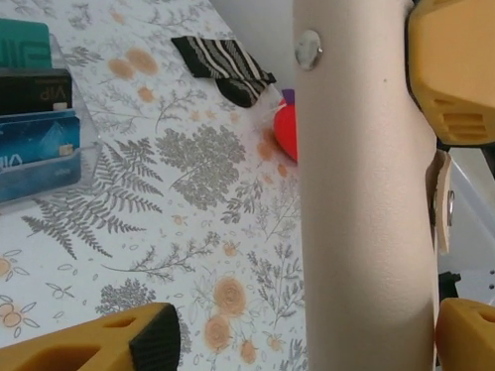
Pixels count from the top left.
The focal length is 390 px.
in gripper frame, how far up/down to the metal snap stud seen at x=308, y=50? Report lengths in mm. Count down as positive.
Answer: -61
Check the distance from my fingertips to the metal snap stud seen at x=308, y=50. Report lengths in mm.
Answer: 62
